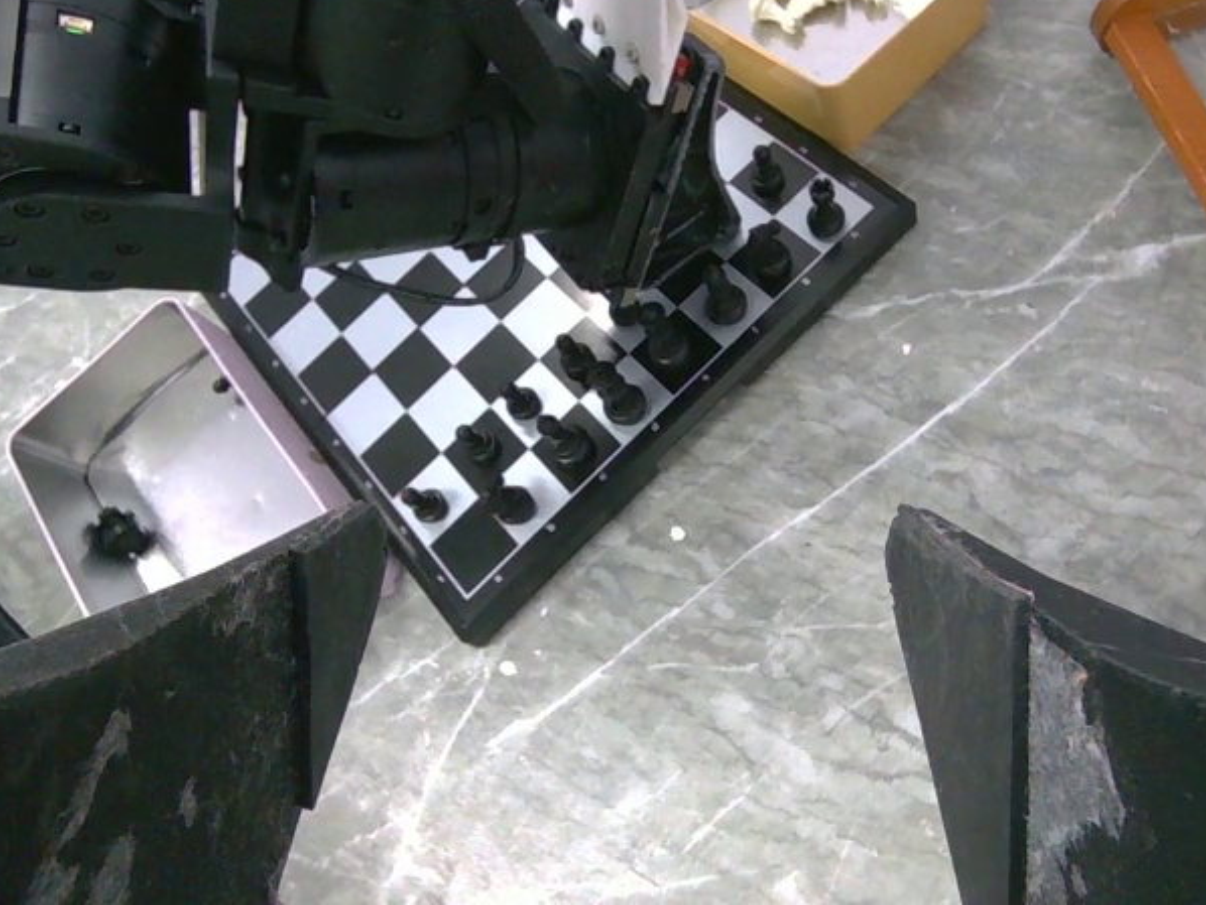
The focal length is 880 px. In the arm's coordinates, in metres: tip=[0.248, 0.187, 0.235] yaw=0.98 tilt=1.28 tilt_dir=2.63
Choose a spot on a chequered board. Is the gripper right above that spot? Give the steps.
Chequered board: pixel (386, 365)
Where the gripper would land: (789, 678)
Offset right in the image ≈ -0.192 m
Offset up in the image ≈ 0.154 m
Image right, in the arm's axes = (cos(yaw), sin(yaw)) = (cos(0.98), sin(0.98)) = (0.557, 0.830)
Image up, in the arm's axes = (-sin(yaw), cos(yaw)) = (-0.830, 0.557)
Move = offset right * image right + offset up * image up = -0.192 * (0.557, 0.830) + 0.154 * (-0.830, 0.557) = (-0.235, -0.074) m
Goal = tip + move = (0.248, 0.187) + (-0.235, -0.074) = (0.013, 0.113) m
Distance to move = sqrt((-0.235)^2 + (-0.074)^2) = 0.246 m
Lined up (within 0.02 m)? 0.246 >= 0.02, so no
